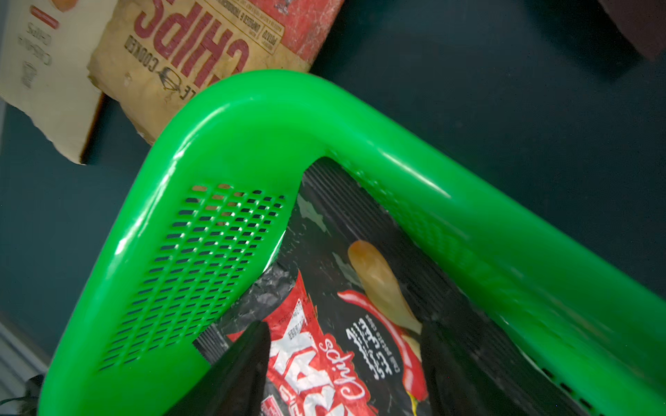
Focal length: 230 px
Now determine: the surface at (286, 318) or the surface at (378, 310), which is farther from the camera?
(A) the surface at (378, 310)
(B) the surface at (286, 318)
Answer:
B
Now determine: the surface at (190, 275) or the surface at (217, 334), which is farther from the camera?
(A) the surface at (190, 275)
(B) the surface at (217, 334)
Answer:
B
Is the surface at (273, 174) out past 8cm from the camera?
(A) Yes
(B) No
Answer:
A
how far away is the surface at (146, 280) from the camera in this shot
(A) 113cm
(B) 13cm
(C) 56cm
(D) 27cm
Answer:
B
How far into the scene is the surface at (71, 396), counting from the camera?
(A) 23cm
(B) 13cm
Answer:
B
